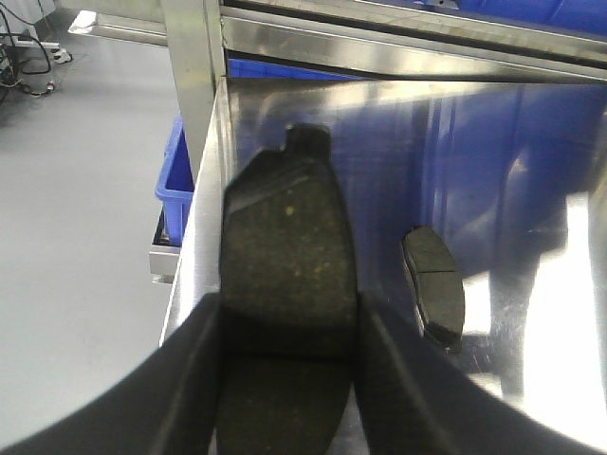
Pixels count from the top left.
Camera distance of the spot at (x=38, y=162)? Relative to the camera, the spot at (x=38, y=162) sits at a depth of 157.9 cm.
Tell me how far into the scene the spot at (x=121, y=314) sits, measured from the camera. The distance from the camera to the spot at (x=121, y=314) comes out to 119.4 cm.
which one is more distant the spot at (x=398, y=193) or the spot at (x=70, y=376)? Checking the spot at (x=398, y=193) against the spot at (x=70, y=376), the farther from the camera turns out to be the spot at (x=70, y=376).
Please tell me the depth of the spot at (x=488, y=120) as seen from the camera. The spot at (x=488, y=120) is at a depth of 52.9 cm.
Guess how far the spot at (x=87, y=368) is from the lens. In camera coordinates, the spot at (x=87, y=368) has a depth of 109.2 cm.
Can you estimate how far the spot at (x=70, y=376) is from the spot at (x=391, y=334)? Measured point to point, the spot at (x=391, y=334) and the spot at (x=70, y=376) are 117.0 cm apart.
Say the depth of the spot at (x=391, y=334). The z-distance from the camera to the spot at (x=391, y=334) is 9.2 cm.
